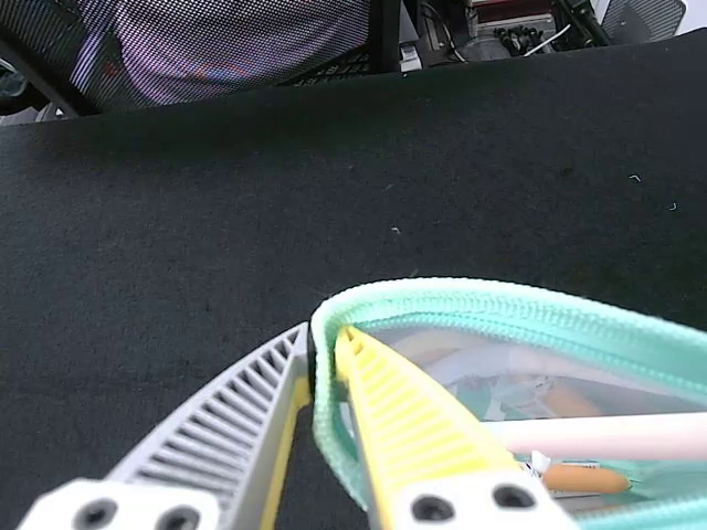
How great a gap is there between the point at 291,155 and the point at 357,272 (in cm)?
10.0

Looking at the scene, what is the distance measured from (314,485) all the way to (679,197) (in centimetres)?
27.2

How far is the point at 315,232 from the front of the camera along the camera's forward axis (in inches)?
12.68

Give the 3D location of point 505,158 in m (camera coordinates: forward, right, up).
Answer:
(0.328, 0.106, 0.065)

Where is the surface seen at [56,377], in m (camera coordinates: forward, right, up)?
(0.303, -0.171, -0.071)

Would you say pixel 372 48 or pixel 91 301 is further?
pixel 372 48

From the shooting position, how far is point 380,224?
31.9cm

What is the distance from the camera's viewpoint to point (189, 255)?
325 millimetres

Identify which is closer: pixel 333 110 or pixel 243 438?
pixel 243 438

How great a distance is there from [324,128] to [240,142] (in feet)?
0.20

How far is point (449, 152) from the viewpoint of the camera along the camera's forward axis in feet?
1.10

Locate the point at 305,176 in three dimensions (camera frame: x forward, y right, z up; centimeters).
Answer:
(33.9, -2.5, 5.6)

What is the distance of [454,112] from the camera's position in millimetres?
346

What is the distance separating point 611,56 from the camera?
35.0 cm

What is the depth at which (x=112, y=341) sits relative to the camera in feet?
1.01

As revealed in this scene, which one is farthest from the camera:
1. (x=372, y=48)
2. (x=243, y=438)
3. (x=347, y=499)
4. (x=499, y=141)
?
(x=372, y=48)

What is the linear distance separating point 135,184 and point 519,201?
0.26 metres

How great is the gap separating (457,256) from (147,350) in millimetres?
195

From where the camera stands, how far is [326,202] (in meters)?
0.33

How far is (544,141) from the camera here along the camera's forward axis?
329mm

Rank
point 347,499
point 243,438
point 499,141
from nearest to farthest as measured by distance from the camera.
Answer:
point 243,438 → point 347,499 → point 499,141

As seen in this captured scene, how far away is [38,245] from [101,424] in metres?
0.13

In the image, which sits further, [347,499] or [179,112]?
[179,112]
